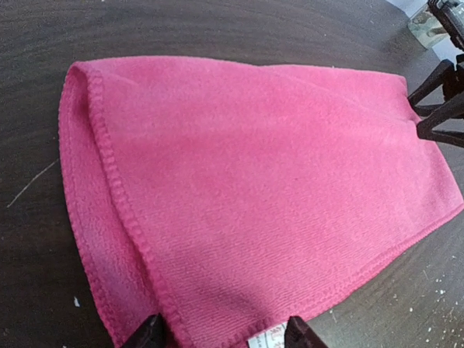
[request] how far from the small white label @ (267, 345) are the gripper tips right now
I need it in centimetres.
[reply] around 3 cm
[request] displacement to the pink towel @ (240, 194), fingertip origin, gripper axes
I need it in centimetres.
[reply] right by 1 cm, up by 4 cm and forward by 5 cm
